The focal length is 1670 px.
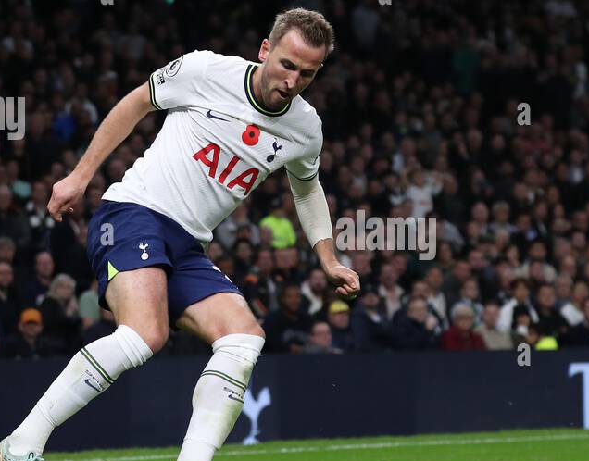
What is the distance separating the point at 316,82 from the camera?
69.2 ft

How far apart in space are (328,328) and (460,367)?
5.04 ft

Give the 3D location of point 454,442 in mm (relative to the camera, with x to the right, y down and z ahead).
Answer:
(1469, 1956, 15291)

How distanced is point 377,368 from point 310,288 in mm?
1121

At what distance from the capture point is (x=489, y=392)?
17.0 meters

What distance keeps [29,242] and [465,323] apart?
454 centimetres

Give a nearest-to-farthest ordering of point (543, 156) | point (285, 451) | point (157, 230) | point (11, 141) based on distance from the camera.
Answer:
point (157, 230) → point (285, 451) → point (11, 141) → point (543, 156)

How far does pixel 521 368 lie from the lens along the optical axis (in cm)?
1713

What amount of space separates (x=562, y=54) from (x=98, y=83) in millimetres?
8283

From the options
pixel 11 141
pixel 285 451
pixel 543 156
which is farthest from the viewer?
pixel 543 156

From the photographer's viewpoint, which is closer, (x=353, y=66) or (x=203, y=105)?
(x=203, y=105)

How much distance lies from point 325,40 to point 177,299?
4.29ft

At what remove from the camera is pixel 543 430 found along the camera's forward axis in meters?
16.8

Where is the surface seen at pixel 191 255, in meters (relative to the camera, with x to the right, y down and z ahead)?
(-0.46, 0.11, 7.49)

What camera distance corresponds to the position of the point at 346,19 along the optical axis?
2309 cm

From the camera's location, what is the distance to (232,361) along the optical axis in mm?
7164

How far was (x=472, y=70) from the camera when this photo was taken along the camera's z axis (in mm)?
23176

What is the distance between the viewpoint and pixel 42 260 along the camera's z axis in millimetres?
15169

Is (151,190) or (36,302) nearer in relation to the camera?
(151,190)

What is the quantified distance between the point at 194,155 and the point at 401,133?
44.9 feet

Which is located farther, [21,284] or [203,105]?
[21,284]

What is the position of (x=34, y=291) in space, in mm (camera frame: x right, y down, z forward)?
(-2326, 546, 15133)

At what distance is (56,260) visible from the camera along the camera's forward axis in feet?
51.6
